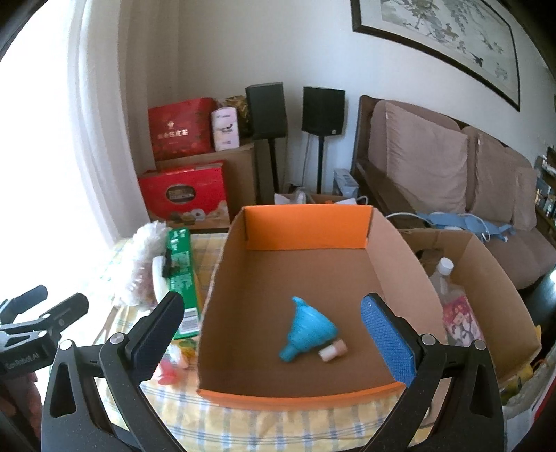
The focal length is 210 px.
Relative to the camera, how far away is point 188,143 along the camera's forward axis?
65.9 cm

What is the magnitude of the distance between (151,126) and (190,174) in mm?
246

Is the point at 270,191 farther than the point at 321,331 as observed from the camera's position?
Yes

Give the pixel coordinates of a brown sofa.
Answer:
[451, 167]

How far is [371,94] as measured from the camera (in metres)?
0.843

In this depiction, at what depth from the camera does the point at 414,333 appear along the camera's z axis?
0.212 feet

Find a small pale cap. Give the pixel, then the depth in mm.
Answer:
[333,350], 219 mm

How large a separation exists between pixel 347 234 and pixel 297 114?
787 mm

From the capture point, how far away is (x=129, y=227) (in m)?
0.554

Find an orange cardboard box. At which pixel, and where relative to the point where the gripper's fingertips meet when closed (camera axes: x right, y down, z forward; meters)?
(306, 229), offset (0.059, -0.039, 0.245)

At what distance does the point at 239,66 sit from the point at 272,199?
2.232 ft

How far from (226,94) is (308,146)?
0.484 m

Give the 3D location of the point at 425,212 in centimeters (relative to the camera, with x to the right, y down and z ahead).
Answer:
(65.5, -7.8, 74.4)

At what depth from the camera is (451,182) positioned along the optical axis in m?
0.725

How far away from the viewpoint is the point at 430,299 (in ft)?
0.635

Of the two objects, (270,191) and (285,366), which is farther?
(270,191)

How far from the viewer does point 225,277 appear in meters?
0.266

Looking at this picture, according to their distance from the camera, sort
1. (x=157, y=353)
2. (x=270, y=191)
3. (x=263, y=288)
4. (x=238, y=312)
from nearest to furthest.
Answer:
(x=157, y=353), (x=238, y=312), (x=263, y=288), (x=270, y=191)

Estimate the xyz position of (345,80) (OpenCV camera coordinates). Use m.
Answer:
(0.357, -0.738, 0.815)

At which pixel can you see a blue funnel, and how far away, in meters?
(309,330), 0.224 meters

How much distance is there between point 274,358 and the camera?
23.2 cm
